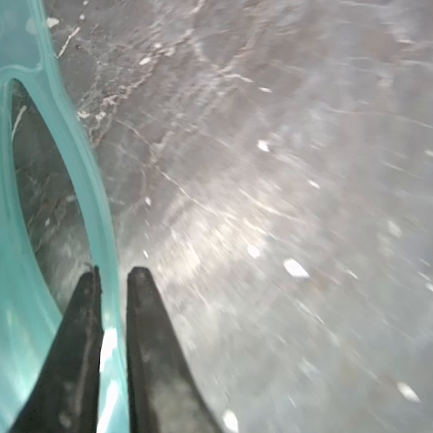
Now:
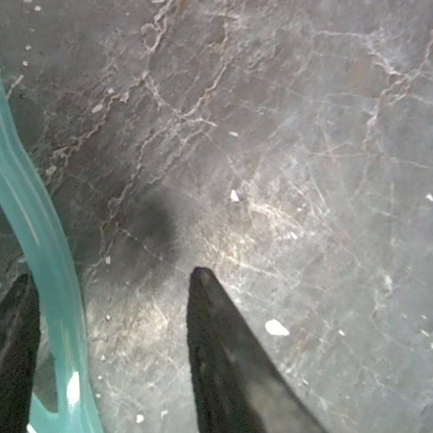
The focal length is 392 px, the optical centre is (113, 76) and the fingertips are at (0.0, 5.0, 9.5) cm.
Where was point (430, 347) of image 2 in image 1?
[430, 290]
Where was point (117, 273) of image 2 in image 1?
[156, 213]
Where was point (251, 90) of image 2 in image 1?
[281, 51]
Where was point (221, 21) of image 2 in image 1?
out of view
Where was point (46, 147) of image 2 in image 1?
[97, 95]
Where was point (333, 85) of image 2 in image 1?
[353, 49]
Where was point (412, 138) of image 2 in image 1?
[419, 100]
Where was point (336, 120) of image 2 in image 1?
[354, 81]
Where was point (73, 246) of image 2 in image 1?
[117, 188]
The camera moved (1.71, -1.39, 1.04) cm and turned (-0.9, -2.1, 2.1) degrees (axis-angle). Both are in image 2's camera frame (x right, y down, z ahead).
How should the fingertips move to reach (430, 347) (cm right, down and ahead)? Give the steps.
Match in image 1: (430, 290)
Lens distortion: small
Corrected for the turn = (430, 290) rotated by (0.9, 2.1, -2.1) degrees = (460, 276)
Shift in y = 276 - 347 = -71 px
Pixels from centre = 276 - 76 = 200 px
Depth = (focal length × move down - pixels from centre × move ahead) / shift = (392 × (-1.39) - 200 × 1.04) / (-71) = (-544.88 - 208) / (-71) = -752.88 / (-71) = 10.6 cm
Right of the camera ≈ 8.6 cm
Down from the camera ≈ 6.9 cm
From the fingertips = (right, down, depth) - fingertips = (8.6, 6.9, 10.6) - (0.0, 5.0, 9.5) = (8.6, 1.9, 1.1) cm
If I closed now, would that point be between the fingertips? no
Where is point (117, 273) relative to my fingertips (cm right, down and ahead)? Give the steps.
Match in image 1: (156, 213)
Lens distortion: small
Corrected for the turn = (156, 213) rotated by (0.9, 2.1, -2.1) degrees = (175, 205)
Shift in y = 205 - 273 = -68 px
Pixels from centre = 205 - 76 = 129 px
Depth = (focal length × move down - pixels from centre × move ahead) / shift = (392 × (-1.39) - 129 × 1.04) / (-68) = (-544.88 - 134.16) / (-68) = -679.04 / (-68) = 10.0 cm
Right of the camera ≈ 0.1 cm
Down from the camera ≈ 4.7 cm
From the fingertips = (right, down, depth) - fingertips = (0.1, 4.7, 10.0) - (0.0, 5.0, 9.5) = (0.1, -0.3, 0.5) cm
If I closed now, would that point be between the fingertips? maybe
